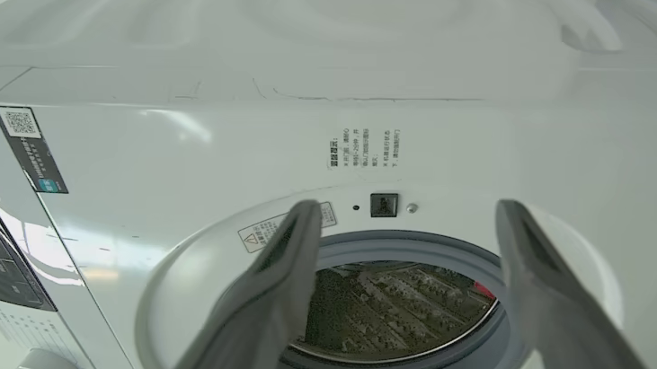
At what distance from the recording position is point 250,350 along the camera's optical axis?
0.251 feet

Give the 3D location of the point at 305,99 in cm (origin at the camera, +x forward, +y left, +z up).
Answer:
(28.8, 1.4, 5.4)

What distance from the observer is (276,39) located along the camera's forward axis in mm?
382

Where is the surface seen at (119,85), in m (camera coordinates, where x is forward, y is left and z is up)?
(0.310, 0.133, 0.064)

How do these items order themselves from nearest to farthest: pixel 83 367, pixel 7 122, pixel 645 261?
pixel 7 122 < pixel 645 261 < pixel 83 367

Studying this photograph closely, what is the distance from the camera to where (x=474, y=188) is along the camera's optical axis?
31.7 centimetres

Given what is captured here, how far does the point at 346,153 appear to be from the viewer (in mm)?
304

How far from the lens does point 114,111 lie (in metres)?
0.297

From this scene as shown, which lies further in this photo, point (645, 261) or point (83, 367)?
point (83, 367)

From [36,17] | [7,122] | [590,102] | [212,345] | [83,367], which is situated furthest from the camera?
[83,367]

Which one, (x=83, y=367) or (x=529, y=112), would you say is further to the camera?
(x=83, y=367)

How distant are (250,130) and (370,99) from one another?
0.080 metres

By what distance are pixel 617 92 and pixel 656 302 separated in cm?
24.4

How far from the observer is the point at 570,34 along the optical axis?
0.395 metres

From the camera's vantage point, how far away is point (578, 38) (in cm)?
38.5

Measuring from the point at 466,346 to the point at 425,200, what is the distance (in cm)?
33.2

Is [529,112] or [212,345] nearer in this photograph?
[212,345]

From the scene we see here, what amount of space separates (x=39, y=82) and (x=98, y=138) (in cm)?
5.4

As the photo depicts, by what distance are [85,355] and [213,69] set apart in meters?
0.322

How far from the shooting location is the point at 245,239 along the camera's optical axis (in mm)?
383

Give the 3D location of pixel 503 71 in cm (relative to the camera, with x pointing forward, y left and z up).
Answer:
(31.7, -13.0, 8.5)

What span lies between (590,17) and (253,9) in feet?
1.174

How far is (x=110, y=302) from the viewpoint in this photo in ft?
1.341
